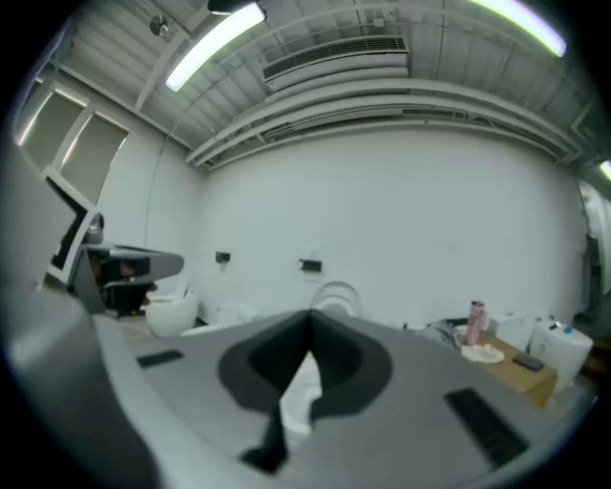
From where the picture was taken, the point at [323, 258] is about 119 centimeters away.
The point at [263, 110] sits 116 centimeters from the camera.
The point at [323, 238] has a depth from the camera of 122 centimeters.
